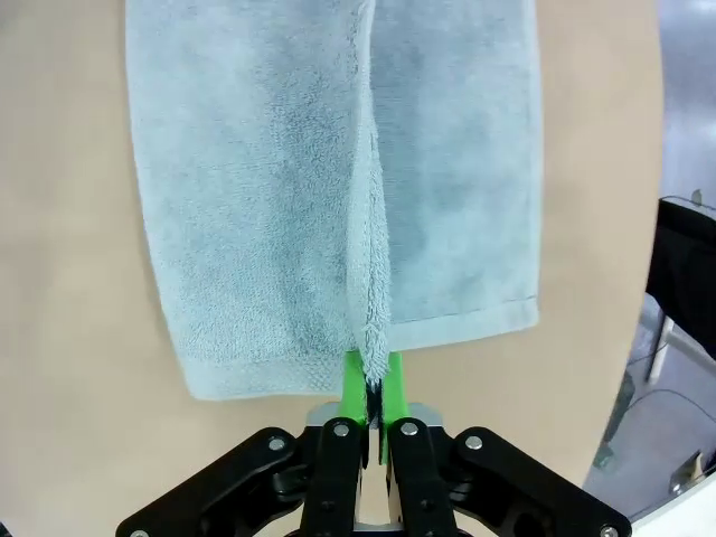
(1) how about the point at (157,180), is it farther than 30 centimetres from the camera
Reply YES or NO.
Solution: NO
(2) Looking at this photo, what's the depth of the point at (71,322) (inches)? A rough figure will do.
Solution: 7 inches
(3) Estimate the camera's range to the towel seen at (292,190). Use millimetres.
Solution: 173 millimetres
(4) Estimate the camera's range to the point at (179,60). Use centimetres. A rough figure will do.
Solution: 16 centimetres
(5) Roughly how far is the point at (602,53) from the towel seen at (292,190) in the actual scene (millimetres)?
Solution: 194 millimetres
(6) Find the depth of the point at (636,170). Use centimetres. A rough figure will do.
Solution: 21 centimetres
